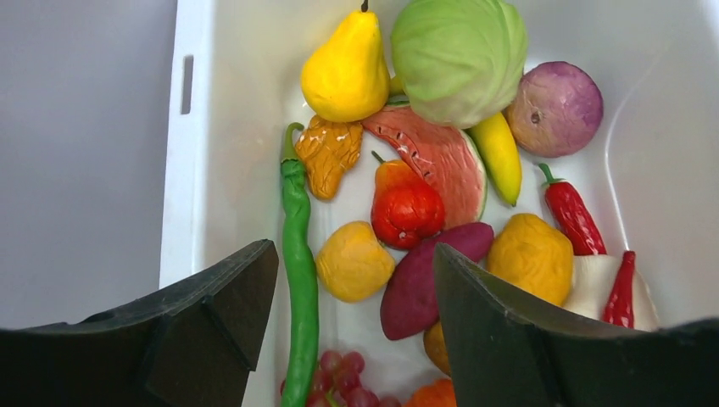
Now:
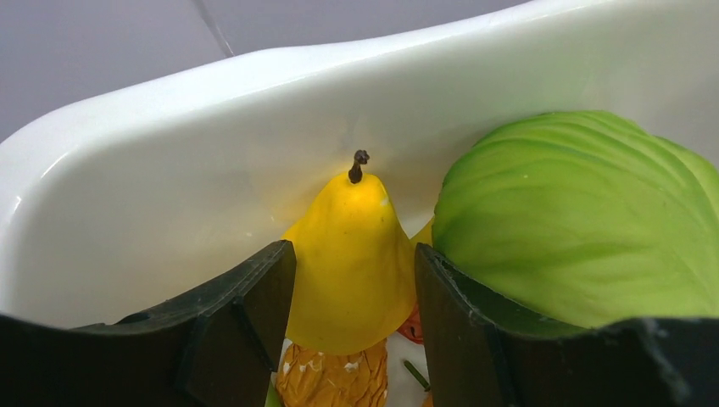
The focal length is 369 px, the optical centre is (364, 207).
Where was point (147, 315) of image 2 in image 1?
on the gripper
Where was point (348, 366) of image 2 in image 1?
[339, 138]
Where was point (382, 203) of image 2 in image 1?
[375, 26]
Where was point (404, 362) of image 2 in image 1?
[371, 152]
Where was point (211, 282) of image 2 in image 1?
on the gripper
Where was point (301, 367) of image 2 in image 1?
[311, 138]
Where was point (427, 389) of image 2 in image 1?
[382, 165]
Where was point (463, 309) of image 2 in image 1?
on the gripper
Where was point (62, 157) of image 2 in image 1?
out of view
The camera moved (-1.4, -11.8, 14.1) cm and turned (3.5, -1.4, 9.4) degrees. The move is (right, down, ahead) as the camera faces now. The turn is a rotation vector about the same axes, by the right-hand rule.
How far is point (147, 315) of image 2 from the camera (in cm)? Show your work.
Match in image 1: it moves with the camera, so can't triangulate
Depth by eye ≈ 7.5 cm
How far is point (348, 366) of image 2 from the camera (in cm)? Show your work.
Match in image 1: (339, 138)
Lens distortion: small
Without the rotation = (339, 138) rotated by (-3.5, 1.4, -9.4) degrees = (339, 165)
Parallax in y = 165 − 366 = -201 px
Pixels from centre = 165 − 207 = -42 px
Depth = (focal length × move down − pixels from centre × move ahead) ÷ parallax = (369 × (-11.8) − (-42) × 14.1) ÷ (-201) = (-4354.2 − (-592.2)) ÷ (-201) = -3762 ÷ (-201) = 18.7 cm
